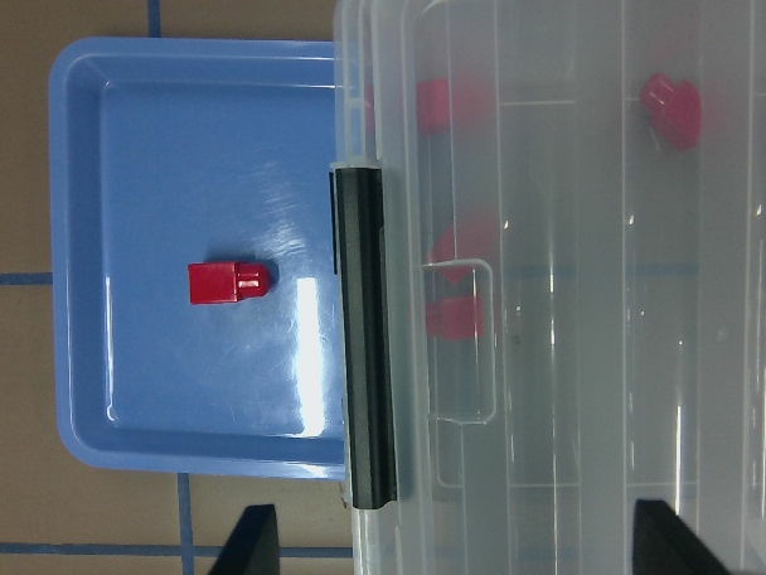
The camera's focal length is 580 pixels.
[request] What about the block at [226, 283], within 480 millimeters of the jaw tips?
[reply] yes
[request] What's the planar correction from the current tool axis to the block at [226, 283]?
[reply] left by 150 millimeters / up by 44 millimeters
